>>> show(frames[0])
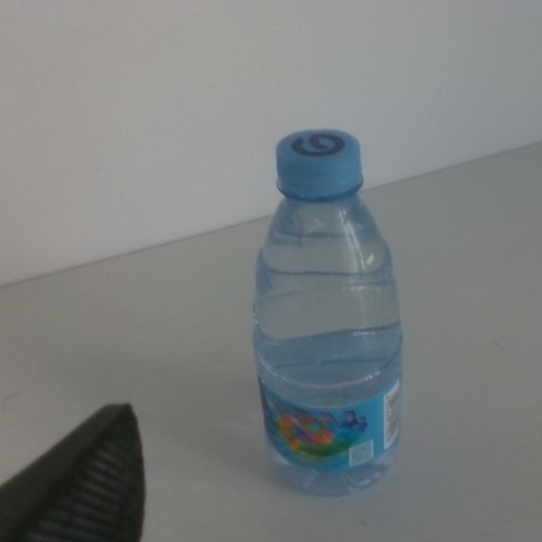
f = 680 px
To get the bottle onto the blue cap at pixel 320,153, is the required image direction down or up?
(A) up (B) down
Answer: A
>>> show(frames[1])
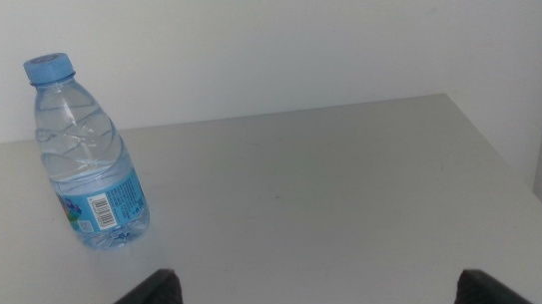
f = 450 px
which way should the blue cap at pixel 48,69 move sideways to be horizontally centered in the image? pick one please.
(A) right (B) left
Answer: A
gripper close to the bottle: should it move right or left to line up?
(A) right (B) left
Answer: B
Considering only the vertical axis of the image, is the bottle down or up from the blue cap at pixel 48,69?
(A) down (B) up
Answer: A
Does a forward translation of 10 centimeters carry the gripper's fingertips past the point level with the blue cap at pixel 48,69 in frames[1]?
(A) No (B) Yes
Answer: A
